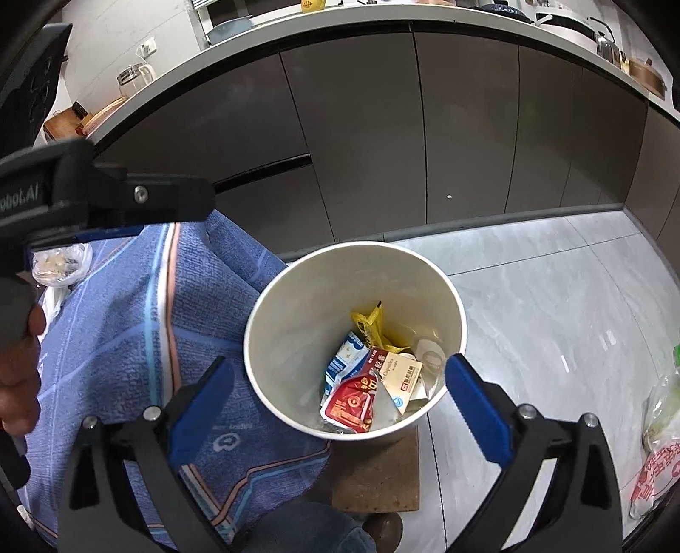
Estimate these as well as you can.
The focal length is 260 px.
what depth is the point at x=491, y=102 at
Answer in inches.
21.0 inches
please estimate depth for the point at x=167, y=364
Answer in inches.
5.2 inches
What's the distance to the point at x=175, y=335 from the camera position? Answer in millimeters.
147 millimeters
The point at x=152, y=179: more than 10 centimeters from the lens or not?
no
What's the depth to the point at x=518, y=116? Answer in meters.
0.551 meters
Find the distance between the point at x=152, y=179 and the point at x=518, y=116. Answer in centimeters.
92.4 centimeters
